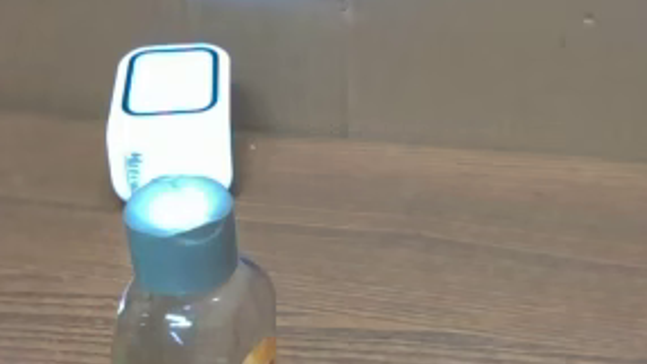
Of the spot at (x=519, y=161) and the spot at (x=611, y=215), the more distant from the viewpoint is the spot at (x=519, y=161).
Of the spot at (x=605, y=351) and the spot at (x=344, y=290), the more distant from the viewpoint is the spot at (x=344, y=290).
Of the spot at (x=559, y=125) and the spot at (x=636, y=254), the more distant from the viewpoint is the spot at (x=559, y=125).
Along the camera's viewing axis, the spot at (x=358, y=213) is 21 inches out.
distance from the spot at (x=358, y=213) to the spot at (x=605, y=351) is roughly 8 inches
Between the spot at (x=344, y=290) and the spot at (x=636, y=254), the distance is 8 inches.
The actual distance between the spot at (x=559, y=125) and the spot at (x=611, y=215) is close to 4 inches.
